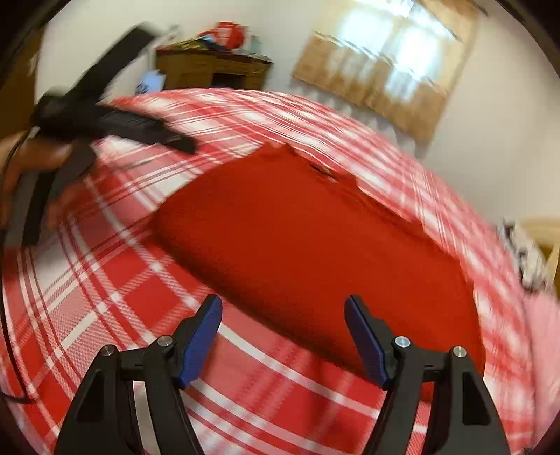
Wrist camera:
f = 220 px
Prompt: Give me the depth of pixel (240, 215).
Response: about 7.4in

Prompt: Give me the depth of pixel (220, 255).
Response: about 6.2in

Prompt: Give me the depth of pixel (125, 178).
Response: about 7.8in

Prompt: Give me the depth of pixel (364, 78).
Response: about 55.1in

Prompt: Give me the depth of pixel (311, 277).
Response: about 6.7in

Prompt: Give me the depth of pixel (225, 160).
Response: about 11.2in

